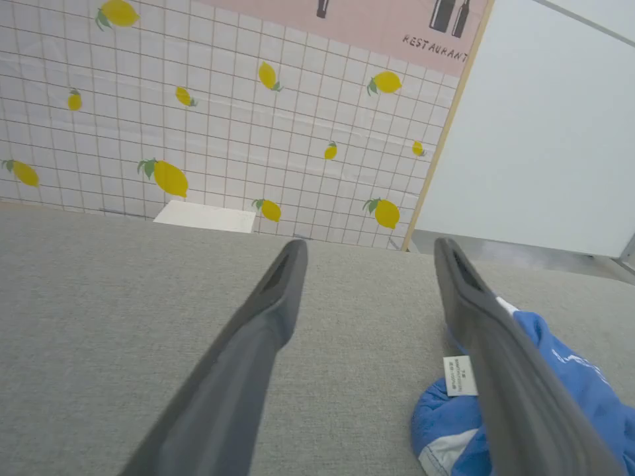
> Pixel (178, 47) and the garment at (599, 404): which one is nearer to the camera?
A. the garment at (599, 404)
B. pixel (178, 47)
A.
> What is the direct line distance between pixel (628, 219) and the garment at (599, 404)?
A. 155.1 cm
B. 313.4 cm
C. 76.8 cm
A.
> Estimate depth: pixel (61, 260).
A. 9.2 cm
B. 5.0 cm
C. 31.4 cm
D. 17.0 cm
C.
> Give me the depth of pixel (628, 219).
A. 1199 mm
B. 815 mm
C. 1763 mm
A.
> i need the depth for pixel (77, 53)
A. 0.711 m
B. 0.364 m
A.
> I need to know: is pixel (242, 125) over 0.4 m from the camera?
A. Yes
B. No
A.
